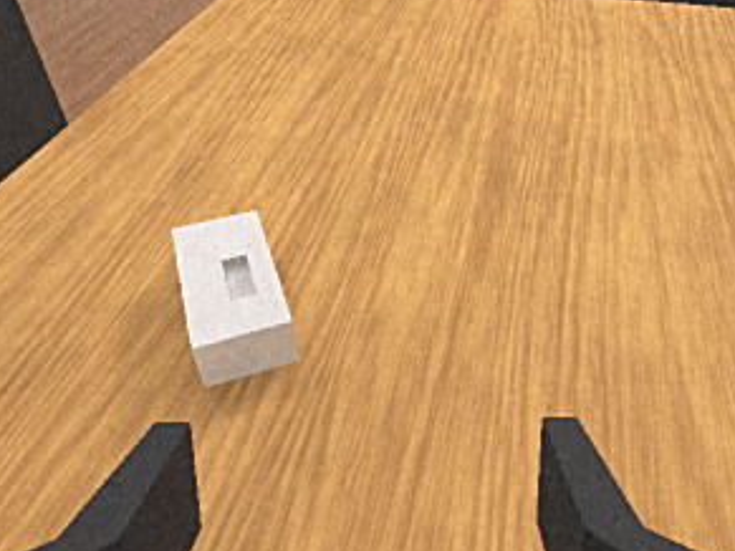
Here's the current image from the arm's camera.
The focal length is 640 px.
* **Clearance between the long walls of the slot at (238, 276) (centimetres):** 1.2cm
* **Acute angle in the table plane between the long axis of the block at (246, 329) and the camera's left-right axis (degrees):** 72 deg
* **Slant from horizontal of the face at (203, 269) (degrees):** 0 deg
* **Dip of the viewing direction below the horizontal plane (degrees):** 44 deg
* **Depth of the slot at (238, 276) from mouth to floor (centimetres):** 0.6cm
